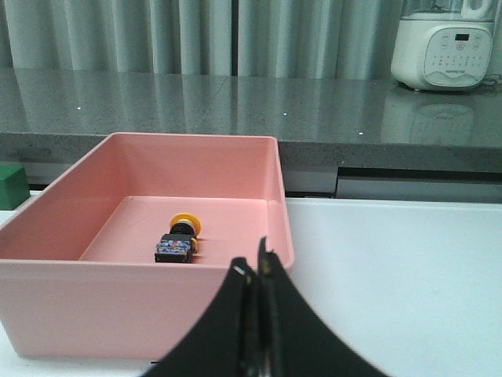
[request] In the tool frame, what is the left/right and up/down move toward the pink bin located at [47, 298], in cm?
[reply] 15.6 cm left / 11.6 cm down.
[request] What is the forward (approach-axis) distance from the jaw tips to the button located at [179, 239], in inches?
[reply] 11.1 in.
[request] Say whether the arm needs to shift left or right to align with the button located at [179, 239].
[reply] Left.
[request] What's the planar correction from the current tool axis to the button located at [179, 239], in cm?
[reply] 8.3 cm left / 14.4 cm down.
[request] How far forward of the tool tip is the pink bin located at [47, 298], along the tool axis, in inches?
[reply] 5.7 in.
